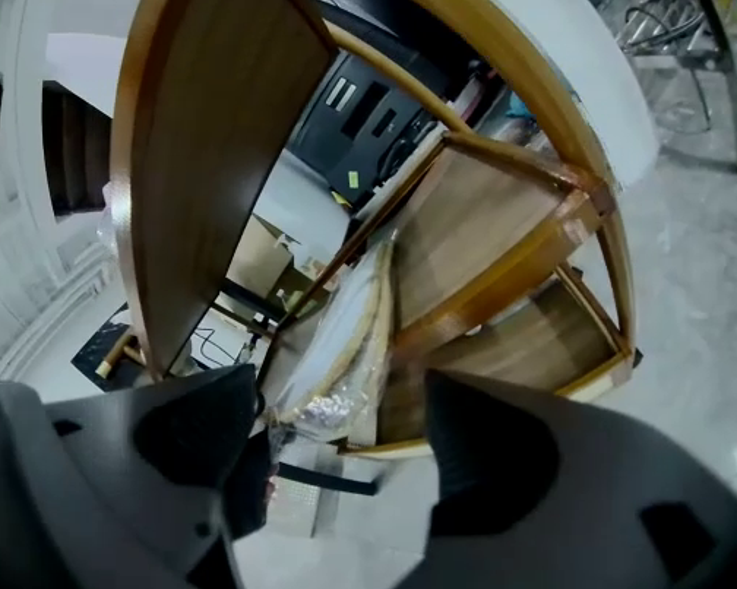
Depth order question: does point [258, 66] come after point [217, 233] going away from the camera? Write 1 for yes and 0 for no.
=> 0
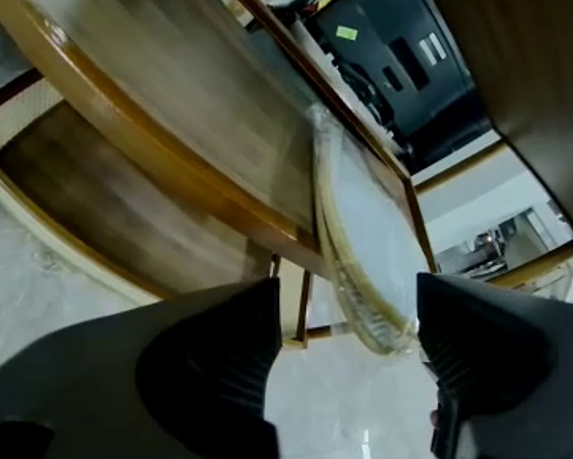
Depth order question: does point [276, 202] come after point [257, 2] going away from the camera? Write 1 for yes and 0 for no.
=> 0
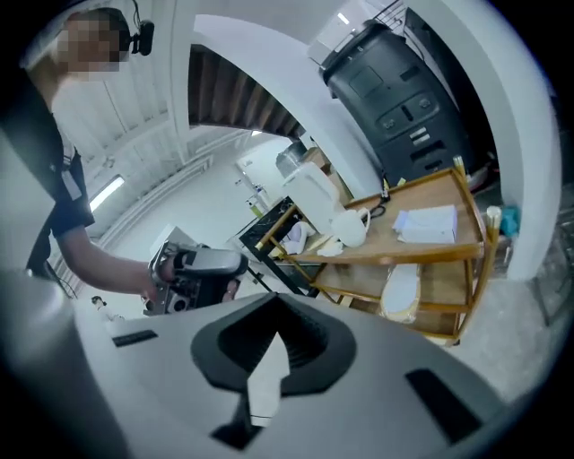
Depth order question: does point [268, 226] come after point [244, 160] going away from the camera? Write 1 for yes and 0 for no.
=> 0
